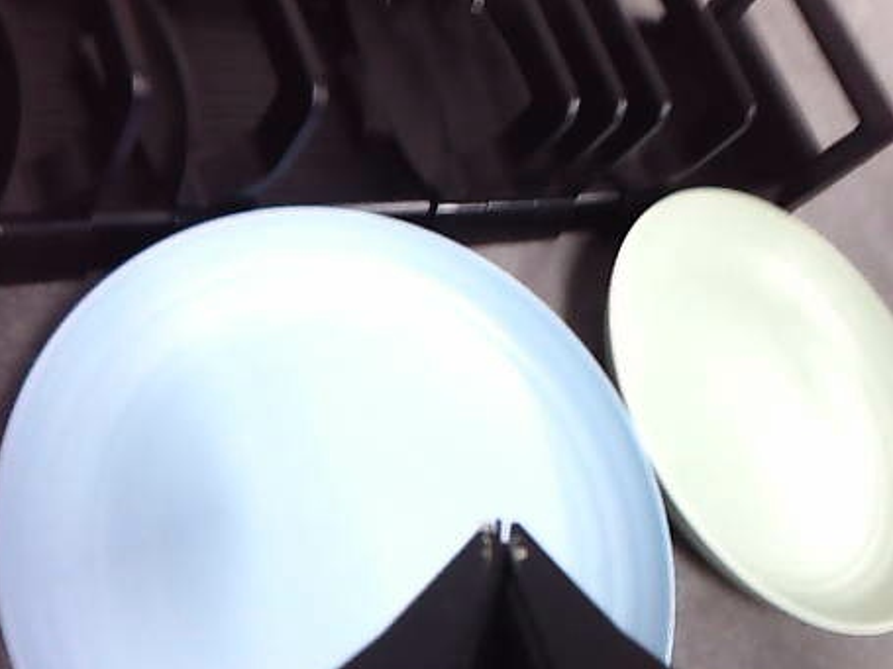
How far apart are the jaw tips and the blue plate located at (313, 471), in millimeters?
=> My estimate: 152 millimeters.
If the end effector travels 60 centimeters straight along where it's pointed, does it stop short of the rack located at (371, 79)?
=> No.
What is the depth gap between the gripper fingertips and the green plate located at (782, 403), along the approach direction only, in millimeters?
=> Around 262 millimeters forward.
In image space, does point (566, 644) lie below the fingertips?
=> Yes.
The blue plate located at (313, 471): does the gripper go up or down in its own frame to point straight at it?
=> It's down.
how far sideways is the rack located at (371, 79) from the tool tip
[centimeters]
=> Estimate: 4.8 centimeters to the left.
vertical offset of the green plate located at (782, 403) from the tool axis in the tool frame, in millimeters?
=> It's 83 millimeters down.
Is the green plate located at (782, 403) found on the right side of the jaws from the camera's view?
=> Yes.
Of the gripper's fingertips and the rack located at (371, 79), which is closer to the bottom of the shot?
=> The gripper's fingertips are closer to the bottom edge than the rack located at (371, 79).
